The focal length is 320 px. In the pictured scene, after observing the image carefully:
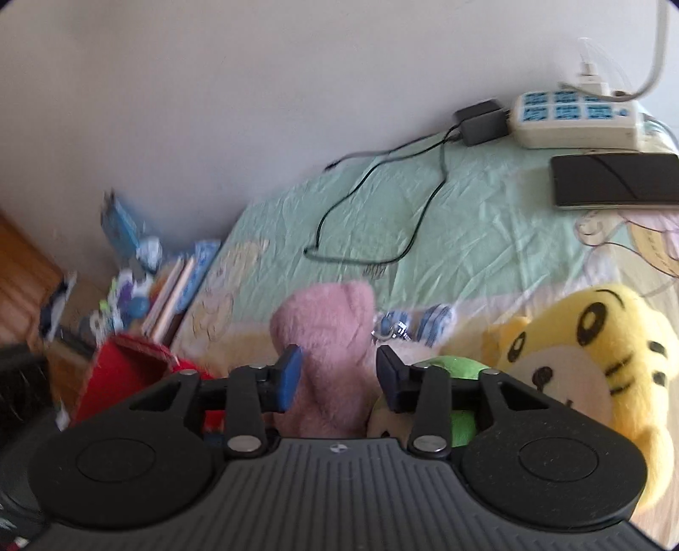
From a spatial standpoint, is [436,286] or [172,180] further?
[172,180]

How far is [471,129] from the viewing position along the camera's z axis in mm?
371

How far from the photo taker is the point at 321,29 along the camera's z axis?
0.356 metres

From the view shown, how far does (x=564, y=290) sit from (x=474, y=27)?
35.2 cm

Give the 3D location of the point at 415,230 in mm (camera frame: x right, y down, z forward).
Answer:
(87, -52, 361)

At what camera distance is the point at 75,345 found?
0.869 m

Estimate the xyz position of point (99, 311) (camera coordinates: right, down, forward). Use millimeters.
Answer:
(-991, 151, 1016)

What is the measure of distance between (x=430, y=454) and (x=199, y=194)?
81.1 cm

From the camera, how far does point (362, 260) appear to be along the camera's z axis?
38.2 centimetres

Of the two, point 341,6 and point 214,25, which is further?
point 214,25

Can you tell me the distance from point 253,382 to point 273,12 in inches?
19.51

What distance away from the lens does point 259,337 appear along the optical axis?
0.405 meters

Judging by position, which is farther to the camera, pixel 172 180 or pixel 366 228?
pixel 172 180

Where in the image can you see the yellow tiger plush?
(594, 360)

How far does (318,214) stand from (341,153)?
0.427ft

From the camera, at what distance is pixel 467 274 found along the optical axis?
0.285 m

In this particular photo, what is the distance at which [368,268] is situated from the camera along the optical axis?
0.368m

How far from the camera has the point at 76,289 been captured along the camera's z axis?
1045mm
